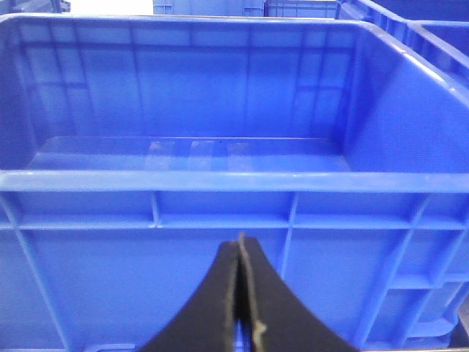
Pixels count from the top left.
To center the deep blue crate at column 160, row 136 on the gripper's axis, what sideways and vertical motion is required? 9.8 cm left, then 5.7 cm down
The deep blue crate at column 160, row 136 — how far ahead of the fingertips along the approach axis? 36.5 cm
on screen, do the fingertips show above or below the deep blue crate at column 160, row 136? below
